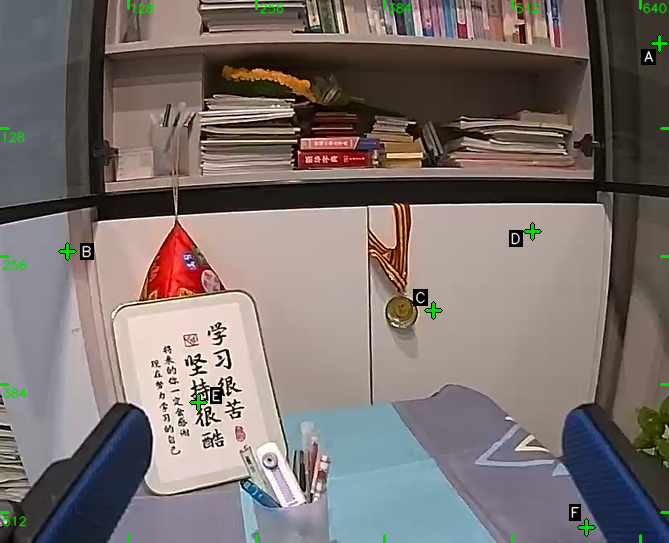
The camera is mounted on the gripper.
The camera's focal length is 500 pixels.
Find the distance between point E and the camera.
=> Around 578 mm.
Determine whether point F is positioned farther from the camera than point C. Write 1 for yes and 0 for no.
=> 0
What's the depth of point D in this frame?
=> Around 918 mm.
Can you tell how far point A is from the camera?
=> Around 732 mm.
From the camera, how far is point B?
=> Around 779 mm.
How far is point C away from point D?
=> Around 256 mm.
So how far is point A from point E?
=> Around 1017 mm.
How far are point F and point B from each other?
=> Around 877 mm.
